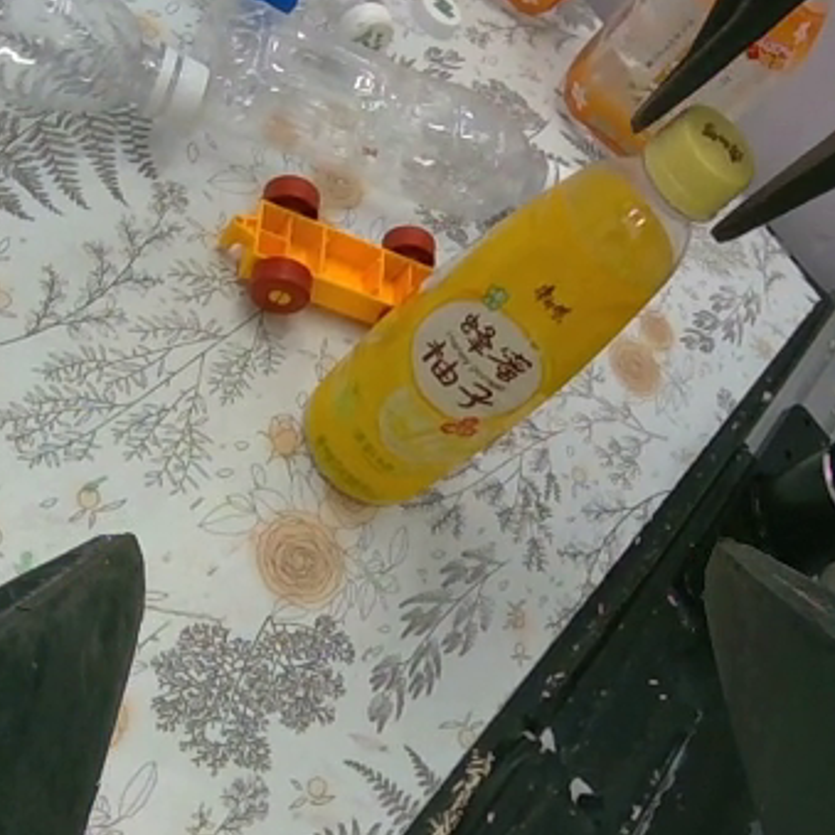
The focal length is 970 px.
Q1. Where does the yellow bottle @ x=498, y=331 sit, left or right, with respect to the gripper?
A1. right

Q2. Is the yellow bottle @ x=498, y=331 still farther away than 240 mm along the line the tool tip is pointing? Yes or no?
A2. no

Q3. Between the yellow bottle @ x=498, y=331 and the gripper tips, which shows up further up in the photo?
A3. the yellow bottle @ x=498, y=331

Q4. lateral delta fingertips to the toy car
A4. left 58 mm

